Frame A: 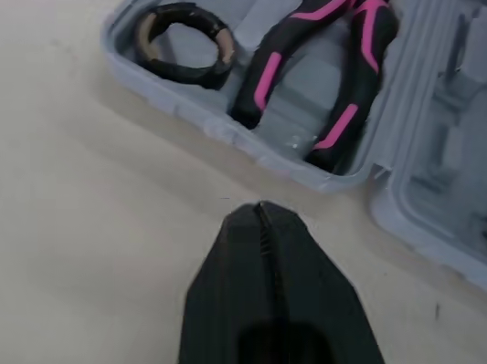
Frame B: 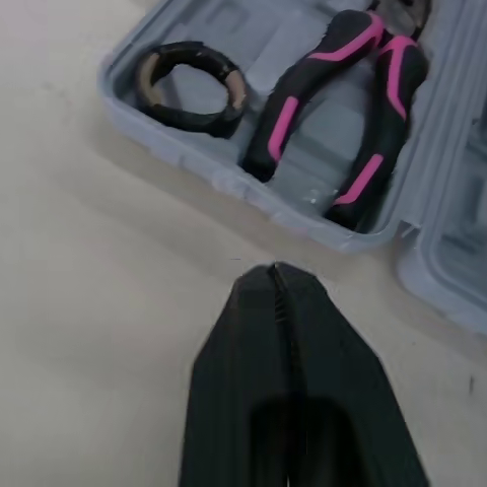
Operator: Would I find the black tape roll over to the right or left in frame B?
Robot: Left.
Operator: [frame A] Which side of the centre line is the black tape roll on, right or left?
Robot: Left.
